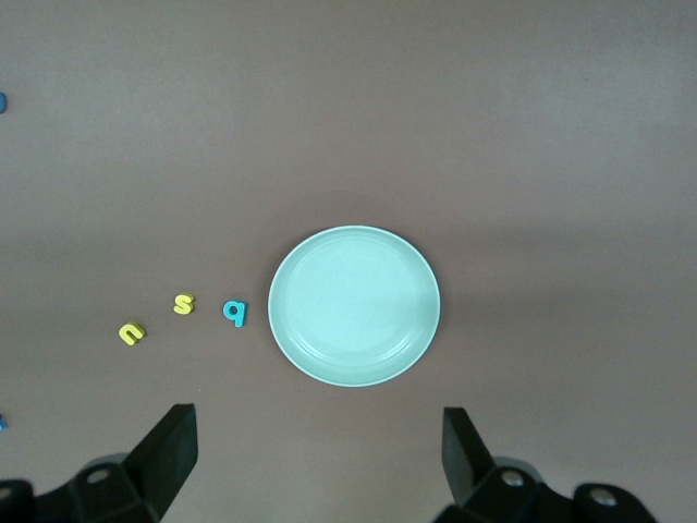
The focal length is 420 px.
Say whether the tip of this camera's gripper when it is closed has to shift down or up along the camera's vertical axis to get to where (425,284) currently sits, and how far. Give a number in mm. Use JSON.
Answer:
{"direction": "up", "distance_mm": 34}

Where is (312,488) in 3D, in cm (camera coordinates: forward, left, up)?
(58.1, 5.4, -31.3)

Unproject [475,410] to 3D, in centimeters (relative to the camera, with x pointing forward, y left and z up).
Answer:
(55.3, -16.4, -19.4)

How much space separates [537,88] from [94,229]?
1.707ft

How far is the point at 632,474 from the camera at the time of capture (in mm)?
583

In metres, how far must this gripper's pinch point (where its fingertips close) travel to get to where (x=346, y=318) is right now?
0.349

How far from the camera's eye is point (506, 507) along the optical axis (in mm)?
95

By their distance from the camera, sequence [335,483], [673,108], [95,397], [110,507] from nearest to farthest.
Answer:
1. [110,507]
2. [673,108]
3. [95,397]
4. [335,483]

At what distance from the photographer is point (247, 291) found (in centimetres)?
50.6

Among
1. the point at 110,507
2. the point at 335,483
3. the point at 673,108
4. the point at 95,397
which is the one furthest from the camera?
the point at 335,483

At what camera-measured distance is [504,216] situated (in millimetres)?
487

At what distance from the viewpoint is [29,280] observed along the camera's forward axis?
1.627ft

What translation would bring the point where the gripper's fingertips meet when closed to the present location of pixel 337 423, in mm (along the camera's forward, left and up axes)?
(391, 8, -151)

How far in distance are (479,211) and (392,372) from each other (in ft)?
0.710

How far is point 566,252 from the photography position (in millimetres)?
500

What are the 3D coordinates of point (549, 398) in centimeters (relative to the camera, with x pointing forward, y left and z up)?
(55.0, -26.0, -17.7)

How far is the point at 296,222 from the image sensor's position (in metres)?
0.485

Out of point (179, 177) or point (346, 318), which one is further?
point (346, 318)

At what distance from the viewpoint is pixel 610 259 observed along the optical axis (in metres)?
0.503

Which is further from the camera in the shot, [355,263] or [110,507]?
[355,263]

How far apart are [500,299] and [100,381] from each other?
20.20 inches

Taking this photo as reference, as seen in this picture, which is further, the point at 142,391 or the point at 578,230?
the point at 142,391

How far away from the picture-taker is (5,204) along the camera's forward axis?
1.550 feet

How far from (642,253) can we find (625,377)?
0.167 metres

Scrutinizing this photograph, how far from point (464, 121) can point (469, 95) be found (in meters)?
0.027

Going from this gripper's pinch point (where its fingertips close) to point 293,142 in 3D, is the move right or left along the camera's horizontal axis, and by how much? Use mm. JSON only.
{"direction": "left", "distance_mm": 52}

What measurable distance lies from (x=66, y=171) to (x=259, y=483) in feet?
1.515
